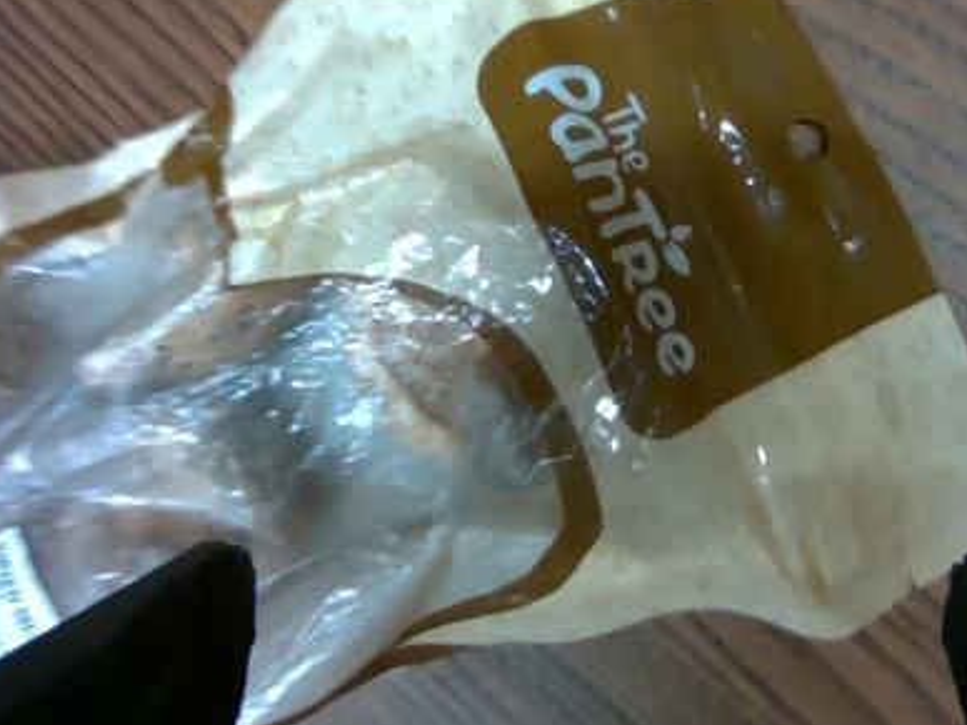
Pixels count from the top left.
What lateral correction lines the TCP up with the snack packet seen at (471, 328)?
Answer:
22 mm to the left
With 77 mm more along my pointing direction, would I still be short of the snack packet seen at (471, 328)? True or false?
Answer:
false
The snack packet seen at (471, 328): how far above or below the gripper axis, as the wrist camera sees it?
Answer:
10 mm up
